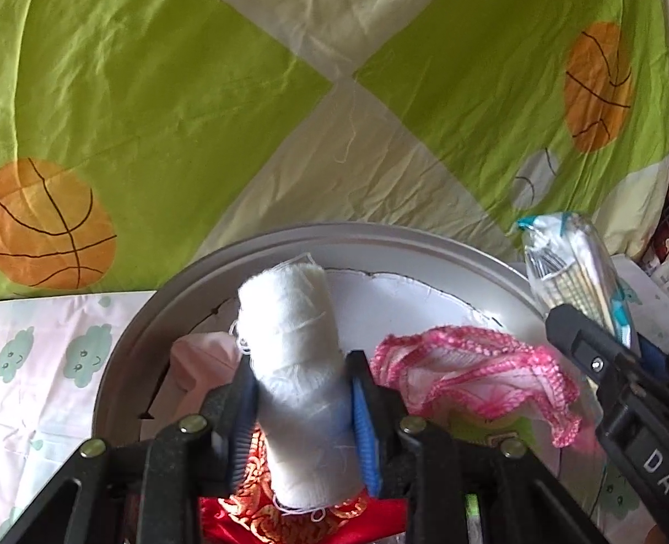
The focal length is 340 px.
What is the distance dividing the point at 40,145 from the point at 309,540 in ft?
0.893

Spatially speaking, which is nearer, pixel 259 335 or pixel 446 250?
pixel 259 335

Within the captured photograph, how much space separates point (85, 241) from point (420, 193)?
0.294 m

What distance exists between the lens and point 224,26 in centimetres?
15.3

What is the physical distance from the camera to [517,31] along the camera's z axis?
0.204m

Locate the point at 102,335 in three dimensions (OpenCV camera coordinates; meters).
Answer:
(-0.196, 0.055, 0.233)

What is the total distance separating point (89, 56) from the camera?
131 mm

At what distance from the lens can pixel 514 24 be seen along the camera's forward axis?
199 mm

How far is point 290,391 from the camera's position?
9.4cm

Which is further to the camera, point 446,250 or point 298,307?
point 446,250

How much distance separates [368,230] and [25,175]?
0.897ft

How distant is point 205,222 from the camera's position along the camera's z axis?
25.6 centimetres

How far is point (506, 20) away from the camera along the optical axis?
0.641ft

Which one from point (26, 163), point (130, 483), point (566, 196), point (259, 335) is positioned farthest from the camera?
point (566, 196)

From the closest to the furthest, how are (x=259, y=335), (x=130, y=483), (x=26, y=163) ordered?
(x=130, y=483), (x=259, y=335), (x=26, y=163)

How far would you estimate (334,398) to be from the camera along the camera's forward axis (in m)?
0.098

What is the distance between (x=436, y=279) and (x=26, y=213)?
1.112ft

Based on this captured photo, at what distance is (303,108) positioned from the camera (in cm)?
20.9

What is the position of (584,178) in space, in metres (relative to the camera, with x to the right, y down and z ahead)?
(0.296, -0.108, 0.303)

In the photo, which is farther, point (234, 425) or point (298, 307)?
point (298, 307)

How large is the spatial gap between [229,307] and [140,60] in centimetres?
18.6

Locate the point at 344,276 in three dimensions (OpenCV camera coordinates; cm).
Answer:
(0.9, 0.4, 28.4)

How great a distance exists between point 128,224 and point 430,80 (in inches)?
10.26
